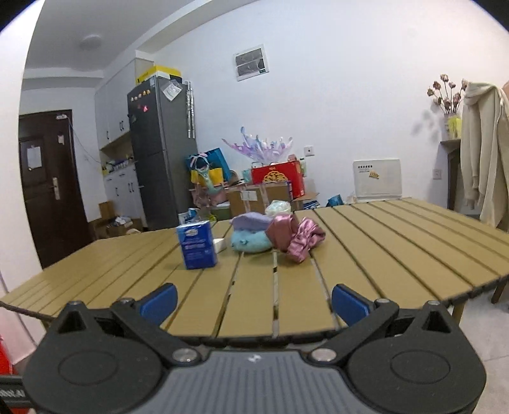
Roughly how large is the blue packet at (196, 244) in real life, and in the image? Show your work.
True span ≈ 8.0 cm
Edge pixels: (192, 222), (202, 268)
Apparent span = √((202 − 192)² + (268 − 222)²) = 47 px
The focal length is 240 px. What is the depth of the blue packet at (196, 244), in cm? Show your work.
Depth = focal length × true span / apparent span = 240 × 8.0 / 47 = 40.9 cm
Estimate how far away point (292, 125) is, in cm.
207.9
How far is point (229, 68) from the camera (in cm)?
212.2
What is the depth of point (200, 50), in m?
2.172
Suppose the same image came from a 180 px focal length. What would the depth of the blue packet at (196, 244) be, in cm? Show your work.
Depth = focal length × true span / apparent span = 180 × 8.0 / 47 = 30.6 cm
